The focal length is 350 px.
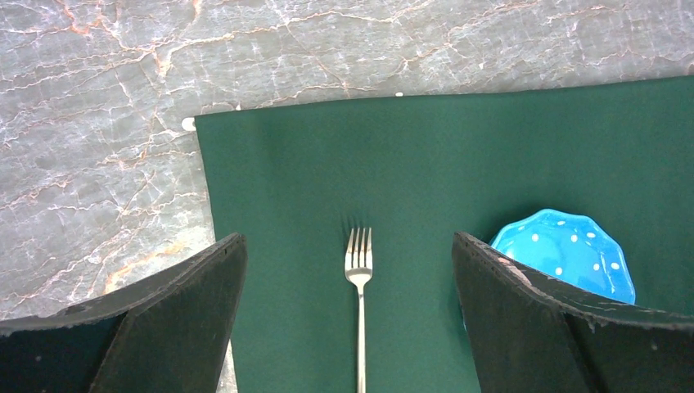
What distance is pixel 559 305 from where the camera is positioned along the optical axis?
2.96 inches

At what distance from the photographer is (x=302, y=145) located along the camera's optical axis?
326mm

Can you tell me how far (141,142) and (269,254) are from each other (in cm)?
15.1

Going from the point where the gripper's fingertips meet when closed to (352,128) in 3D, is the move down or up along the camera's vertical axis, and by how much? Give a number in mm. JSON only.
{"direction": "up", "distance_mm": 84}

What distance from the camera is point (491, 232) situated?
1.217 ft

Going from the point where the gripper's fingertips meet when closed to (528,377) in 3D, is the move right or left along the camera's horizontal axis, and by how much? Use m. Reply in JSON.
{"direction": "right", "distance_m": 0.045}

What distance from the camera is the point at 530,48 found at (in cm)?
38.7

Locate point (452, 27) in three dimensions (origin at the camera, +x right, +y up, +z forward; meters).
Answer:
(0.104, 0.179, 0.370)

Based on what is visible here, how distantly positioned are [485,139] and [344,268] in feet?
0.638

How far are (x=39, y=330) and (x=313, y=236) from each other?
0.281 metres

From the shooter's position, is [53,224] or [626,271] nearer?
[53,224]

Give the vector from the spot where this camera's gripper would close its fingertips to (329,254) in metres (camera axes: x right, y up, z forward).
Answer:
(-0.020, -0.035, 0.188)

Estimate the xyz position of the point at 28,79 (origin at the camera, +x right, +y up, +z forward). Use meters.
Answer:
(-0.276, 0.101, 0.298)

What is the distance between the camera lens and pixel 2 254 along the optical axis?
0.294 m

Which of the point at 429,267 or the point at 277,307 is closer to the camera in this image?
the point at 277,307

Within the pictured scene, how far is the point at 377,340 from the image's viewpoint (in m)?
0.347

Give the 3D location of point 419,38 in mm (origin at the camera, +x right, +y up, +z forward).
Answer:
(69, 164, 363)

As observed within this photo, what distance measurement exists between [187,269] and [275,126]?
0.230 m

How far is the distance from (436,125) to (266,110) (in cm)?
16.4

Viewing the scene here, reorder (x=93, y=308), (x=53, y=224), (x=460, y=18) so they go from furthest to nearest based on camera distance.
(x=460, y=18), (x=53, y=224), (x=93, y=308)

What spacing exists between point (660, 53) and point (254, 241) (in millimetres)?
515

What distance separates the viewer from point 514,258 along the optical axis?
36.7 cm

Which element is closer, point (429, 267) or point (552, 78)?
point (429, 267)

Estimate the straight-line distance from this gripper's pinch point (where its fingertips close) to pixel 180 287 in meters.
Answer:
0.072

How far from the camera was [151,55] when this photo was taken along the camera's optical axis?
316 millimetres

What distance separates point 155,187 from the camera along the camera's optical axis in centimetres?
31.6

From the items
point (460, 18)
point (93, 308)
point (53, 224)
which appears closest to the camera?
point (93, 308)
